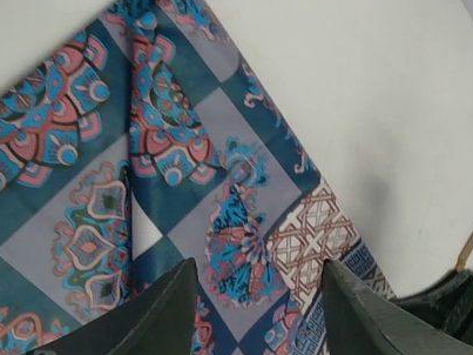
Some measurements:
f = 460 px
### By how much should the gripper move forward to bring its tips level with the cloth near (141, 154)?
Roughly 4.0 inches.

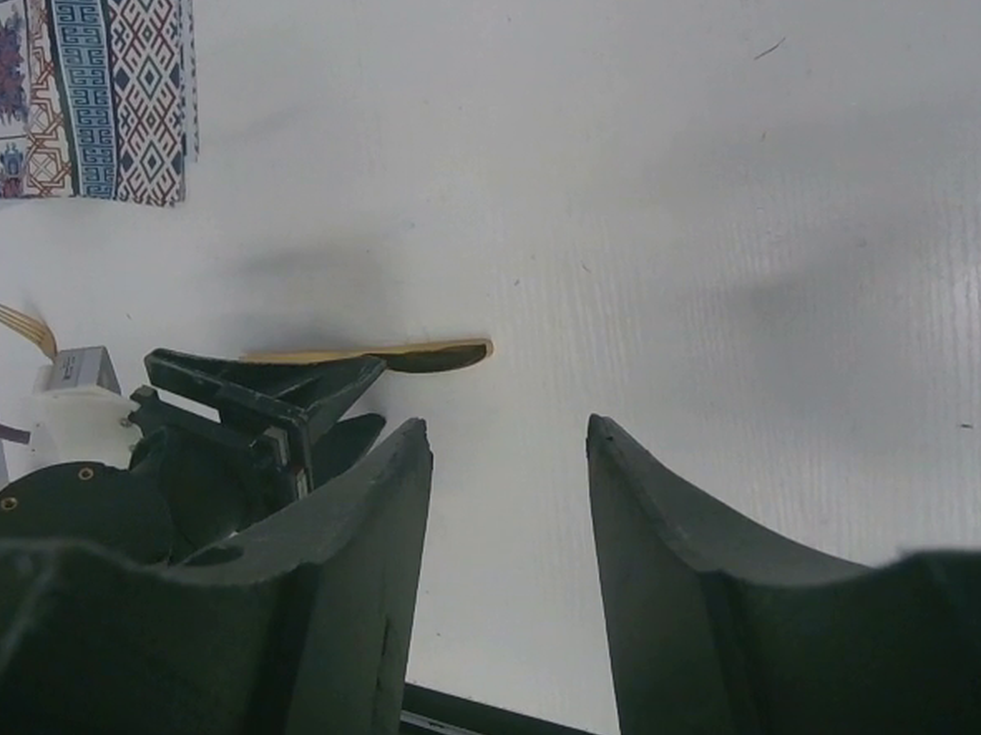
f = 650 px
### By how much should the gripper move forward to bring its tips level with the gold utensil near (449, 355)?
Roughly 6.2 inches.

